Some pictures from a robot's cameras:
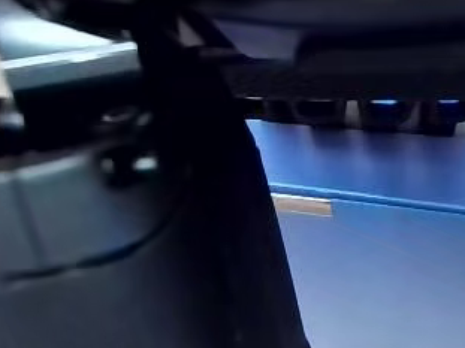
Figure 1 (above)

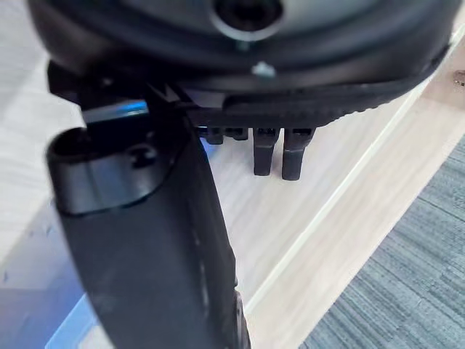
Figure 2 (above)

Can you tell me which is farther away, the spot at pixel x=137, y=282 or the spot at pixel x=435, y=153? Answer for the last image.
The spot at pixel x=435, y=153
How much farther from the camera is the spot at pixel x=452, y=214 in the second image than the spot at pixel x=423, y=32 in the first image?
43.9 centimetres
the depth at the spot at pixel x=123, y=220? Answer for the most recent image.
4.5 centimetres
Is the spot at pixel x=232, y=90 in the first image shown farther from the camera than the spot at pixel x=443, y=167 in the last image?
No
